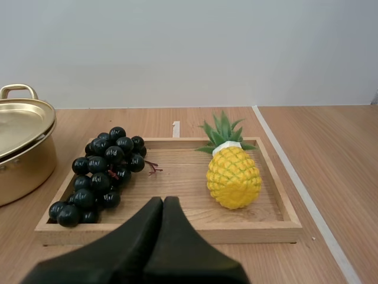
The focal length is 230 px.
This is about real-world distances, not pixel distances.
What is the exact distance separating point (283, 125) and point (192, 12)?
0.843 ft

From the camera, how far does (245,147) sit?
29.7 centimetres

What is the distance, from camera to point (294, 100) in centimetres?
48.8

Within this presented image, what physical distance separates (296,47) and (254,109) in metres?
0.14

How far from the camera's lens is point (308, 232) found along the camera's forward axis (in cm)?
24.3

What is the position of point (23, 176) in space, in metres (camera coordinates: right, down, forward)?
(-0.196, 0.037, 0.265)

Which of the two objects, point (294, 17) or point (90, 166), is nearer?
point (90, 166)

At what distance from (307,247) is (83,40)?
458 millimetres

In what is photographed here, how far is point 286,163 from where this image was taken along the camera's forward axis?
0.34 m

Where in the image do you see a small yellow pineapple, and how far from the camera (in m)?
(233, 172), 0.230 m

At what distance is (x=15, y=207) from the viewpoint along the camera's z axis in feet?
0.89

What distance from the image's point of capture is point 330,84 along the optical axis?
46.6 cm

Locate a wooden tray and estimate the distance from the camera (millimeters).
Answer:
(207, 233), 225 millimeters

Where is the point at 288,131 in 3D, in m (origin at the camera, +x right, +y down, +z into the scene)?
(0.176, -0.023, 0.410)

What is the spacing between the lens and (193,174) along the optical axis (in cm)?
30.7

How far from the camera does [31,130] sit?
0.900 ft

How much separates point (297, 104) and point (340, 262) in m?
0.35

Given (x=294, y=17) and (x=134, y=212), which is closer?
(x=134, y=212)

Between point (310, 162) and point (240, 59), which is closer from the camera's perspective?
point (310, 162)
